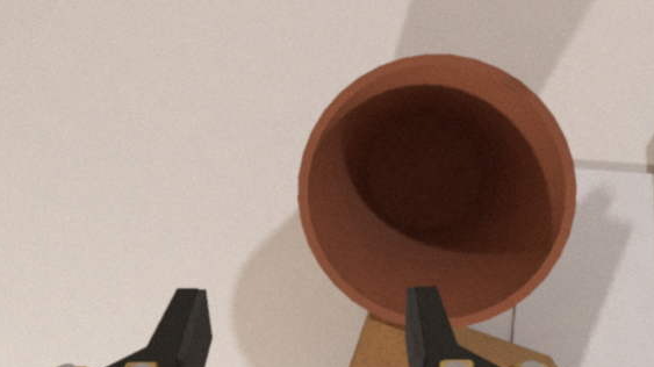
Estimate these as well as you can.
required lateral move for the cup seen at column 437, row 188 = right
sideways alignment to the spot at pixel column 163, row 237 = 7.7 centimetres left
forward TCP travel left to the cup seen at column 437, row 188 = 12.9 centimetres
